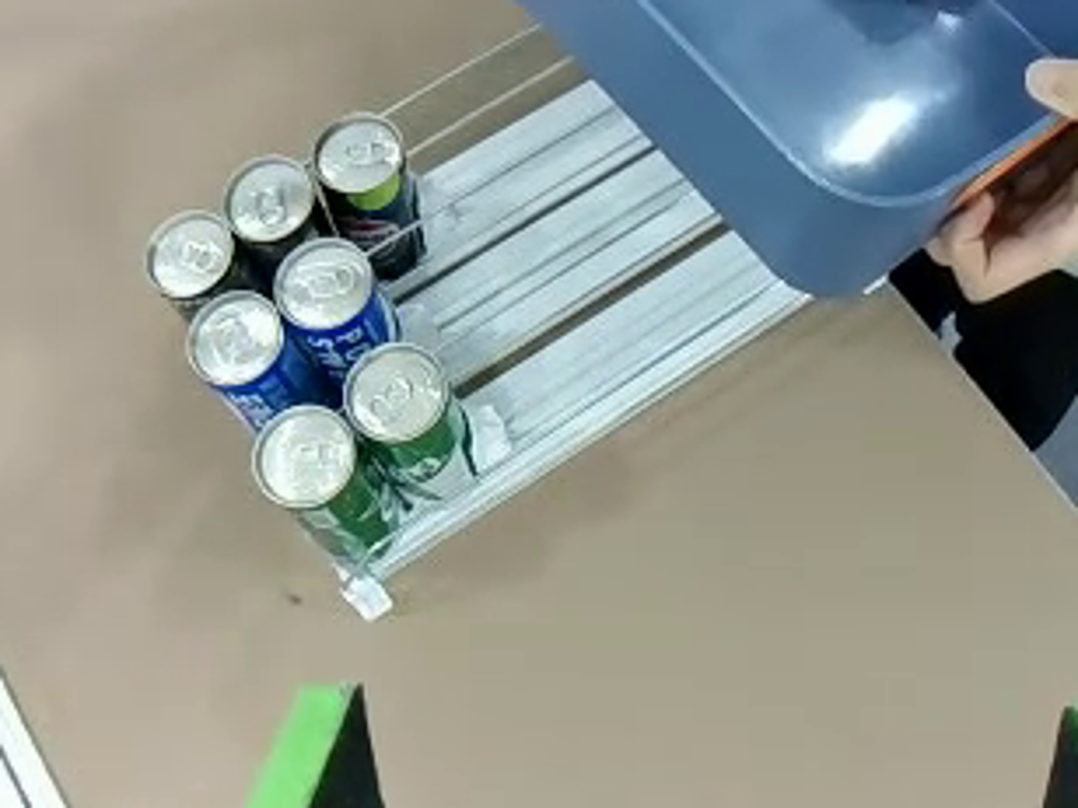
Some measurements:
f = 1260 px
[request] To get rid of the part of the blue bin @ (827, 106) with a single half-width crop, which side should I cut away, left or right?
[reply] right
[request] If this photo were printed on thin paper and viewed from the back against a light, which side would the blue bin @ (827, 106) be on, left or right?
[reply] left
